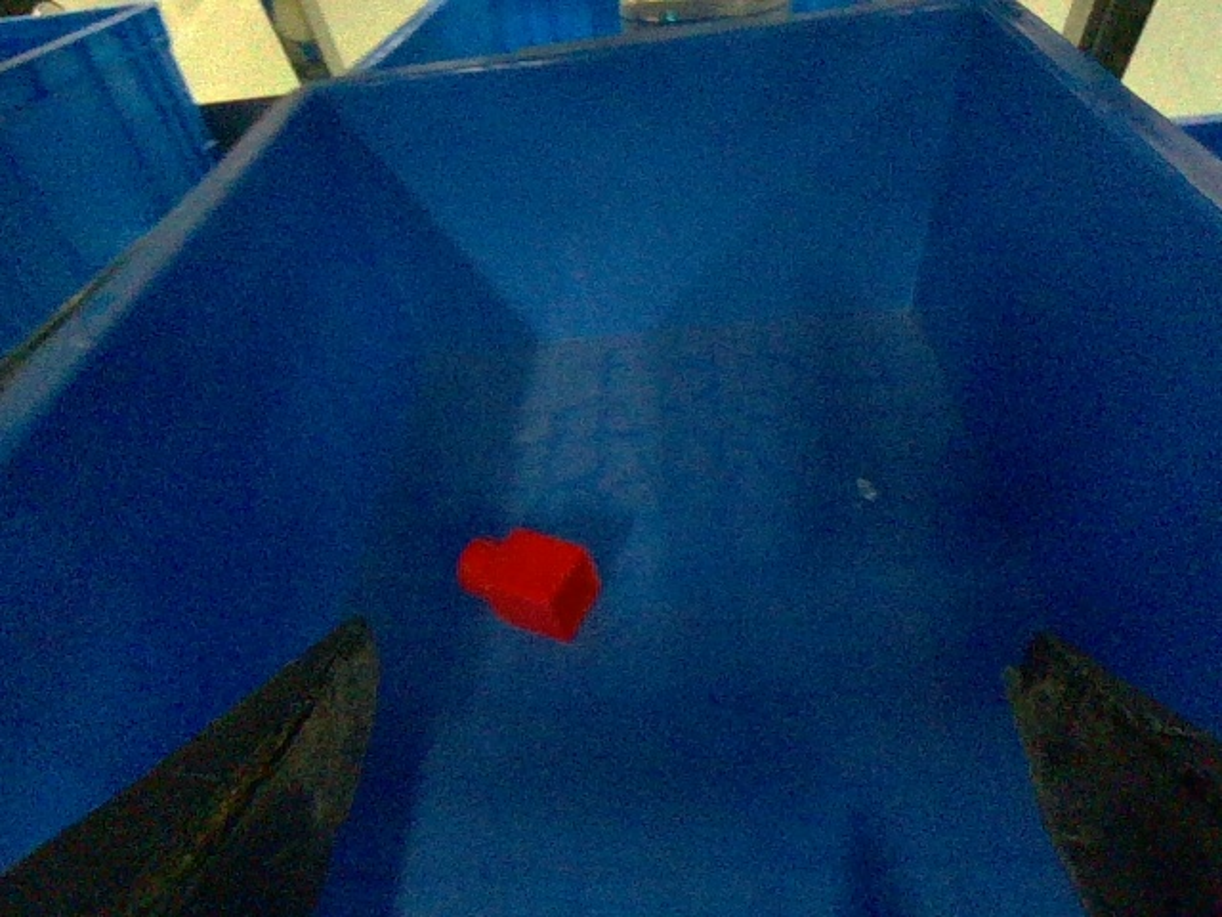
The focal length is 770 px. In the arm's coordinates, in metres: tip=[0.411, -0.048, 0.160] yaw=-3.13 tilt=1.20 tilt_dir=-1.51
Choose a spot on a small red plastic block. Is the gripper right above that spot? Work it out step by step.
Small red plastic block: pixel (531, 583)
Where the gripper would land: (726, 904)
Offset right in the picture ~ -0.072 m
Offset up in the picture ~ 0.116 m
Picture right, in the arm's axes = (cos(yaw), sin(yaw)) = (cos(-3.13), sin(-3.13)) = (-1.000, -0.012)
Picture up, in the arm's axes = (-sin(yaw), cos(yaw)) = (0.012, -1.000)
Move = offset right * picture right + offset up * picture up = -0.072 * (-1.000, -0.012) + 0.116 * (0.012, -1.000) = (0.073, -0.115) m
Goal = tip + move = (0.411, -0.048) + (0.073, -0.115) = (0.484, -0.163) m
Distance to move = sqrt(0.073**2 + (-0.115)**2) = 0.136 m
Lined up (within 0.02 m)? 0.136 >= 0.02, so no
